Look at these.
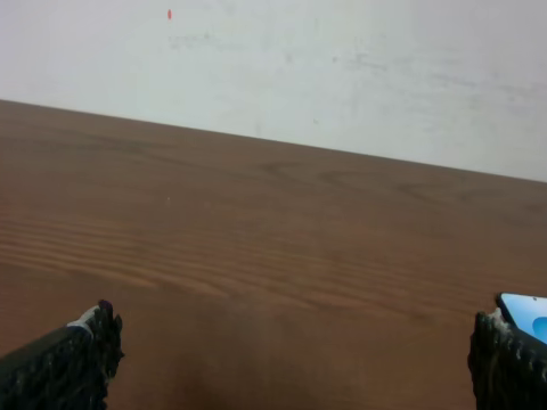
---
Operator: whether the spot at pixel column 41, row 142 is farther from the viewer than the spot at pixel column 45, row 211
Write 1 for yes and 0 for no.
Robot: 1
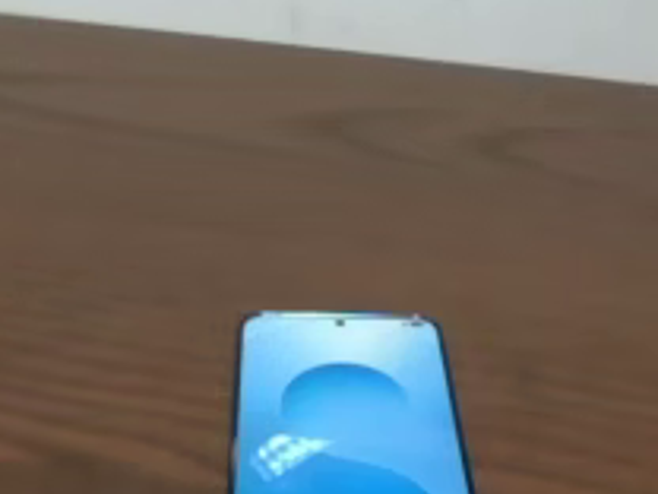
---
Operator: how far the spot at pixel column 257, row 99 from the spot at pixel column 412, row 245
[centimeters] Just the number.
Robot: 15.3
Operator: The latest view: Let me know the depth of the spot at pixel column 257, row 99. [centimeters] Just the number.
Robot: 55.4
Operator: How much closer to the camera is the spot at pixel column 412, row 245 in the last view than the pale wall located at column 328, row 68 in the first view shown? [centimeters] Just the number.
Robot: 10.7
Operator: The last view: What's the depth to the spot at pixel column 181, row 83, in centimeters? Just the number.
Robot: 56.2
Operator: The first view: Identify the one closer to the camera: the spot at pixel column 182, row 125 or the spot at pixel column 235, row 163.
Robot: spot at pixel column 235, row 163
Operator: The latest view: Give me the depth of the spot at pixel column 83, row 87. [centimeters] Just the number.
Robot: 55.3
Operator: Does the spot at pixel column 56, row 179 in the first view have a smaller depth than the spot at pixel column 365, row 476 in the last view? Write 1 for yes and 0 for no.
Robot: 0
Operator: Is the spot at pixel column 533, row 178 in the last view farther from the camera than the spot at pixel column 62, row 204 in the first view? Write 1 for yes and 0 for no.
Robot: 1
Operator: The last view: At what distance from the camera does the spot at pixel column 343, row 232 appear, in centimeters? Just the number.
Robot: 45.1
